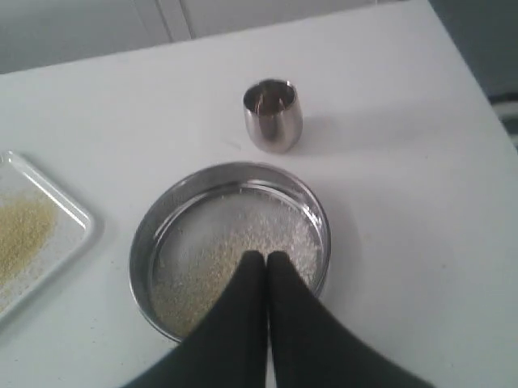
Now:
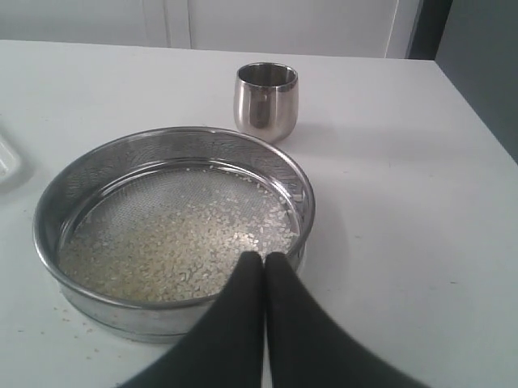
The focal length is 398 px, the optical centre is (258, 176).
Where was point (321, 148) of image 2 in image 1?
[329, 146]
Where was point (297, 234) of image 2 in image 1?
[320, 247]
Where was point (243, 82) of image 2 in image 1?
[250, 112]
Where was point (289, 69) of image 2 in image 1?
[288, 84]
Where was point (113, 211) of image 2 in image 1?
[177, 251]
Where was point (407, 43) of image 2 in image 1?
out of view
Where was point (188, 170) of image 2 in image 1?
[223, 197]
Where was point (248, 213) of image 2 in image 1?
[279, 233]
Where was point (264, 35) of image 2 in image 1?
out of view
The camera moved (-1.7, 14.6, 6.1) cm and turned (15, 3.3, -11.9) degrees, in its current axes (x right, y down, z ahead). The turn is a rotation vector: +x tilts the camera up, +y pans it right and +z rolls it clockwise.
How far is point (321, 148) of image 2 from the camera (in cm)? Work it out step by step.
In image 1: (329, 146)
Lens distortion: small
Corrected for the turn = (329, 146) rotated by (-15, -3.3, 11.9) degrees = (300, 263)
Shift in y = 263 - 148 = 115 px
Pixels from centre = 263 - 176 = 87 px
Depth = (focal length * move down - pixels from centre * move ahead) / shift = (398 * 14.6 - 87 * 6.1) / 115 = (5810.8 - 530.7) / 115 = 5280.1 / 115 = 45.9 cm
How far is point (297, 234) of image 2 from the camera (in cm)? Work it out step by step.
In image 1: (320, 247)
Lens distortion: small
Corrected for the turn = (320, 247) rotated by (-15, -3.3, 11.9) degrees = (273, 371)
Shift in y = 371 - 234 = 137 px
Pixels from centre = 371 - 176 = 195 px
Depth = (focal length * move down - pixels from centre * move ahead) / shift = (398 * 14.6 - 195 * 6.1) / 137 = (5810.8 - 1189.5) / 137 = 4621.3 / 137 = 33.7 cm
